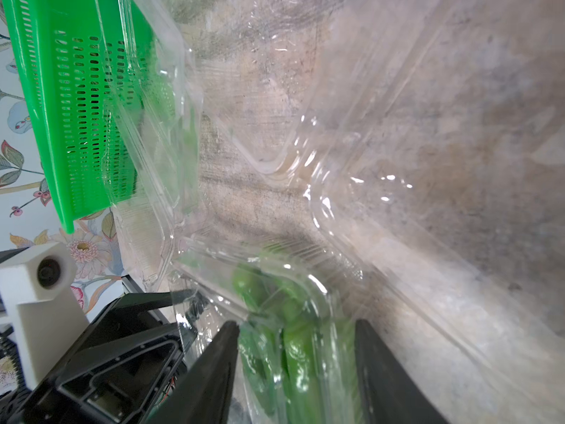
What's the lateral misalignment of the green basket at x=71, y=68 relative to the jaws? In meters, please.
left: 0.22
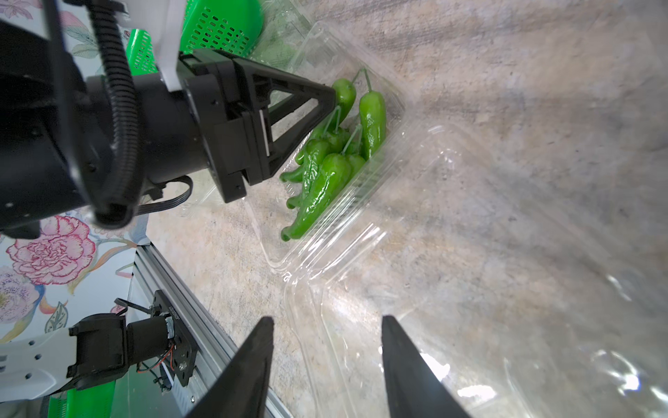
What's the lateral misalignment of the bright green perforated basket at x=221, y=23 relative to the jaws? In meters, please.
left: 0.14
